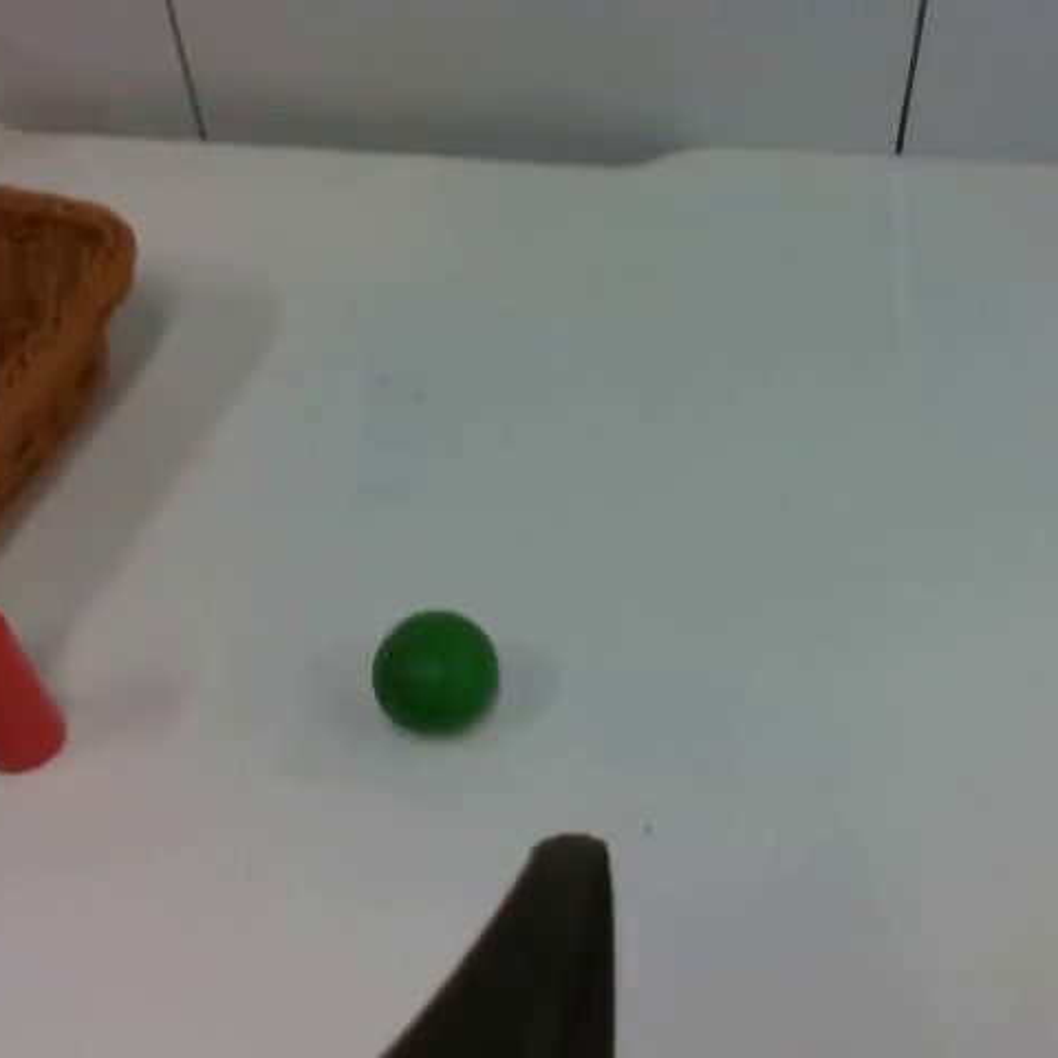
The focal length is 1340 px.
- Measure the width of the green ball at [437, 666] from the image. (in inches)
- It measures about 1.7 in.
